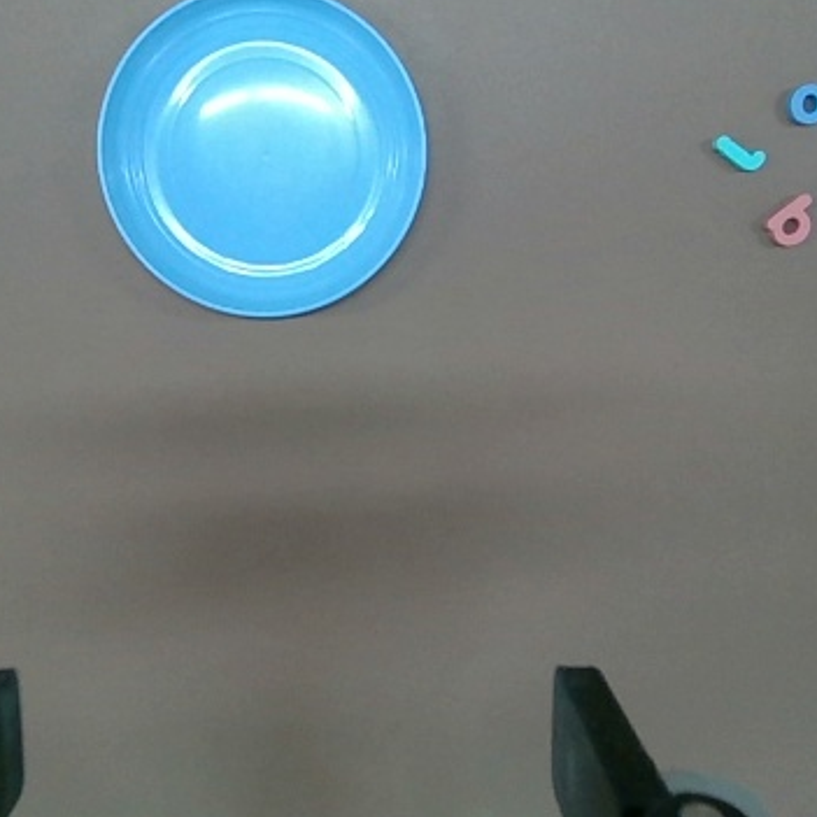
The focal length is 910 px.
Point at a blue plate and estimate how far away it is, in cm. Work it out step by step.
Pixel: (259, 136)
Endpoints: (98, 150), (424, 150)
Size in pixels = 424 - 98 = 326 px
Actual size: about 19.8 cm
Distance from the camera = focal length * actual size / size in pixels = 910 * 19.8 / 326 = 55.3 cm
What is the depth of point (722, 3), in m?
0.554
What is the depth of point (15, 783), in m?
0.152
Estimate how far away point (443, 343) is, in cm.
58.9
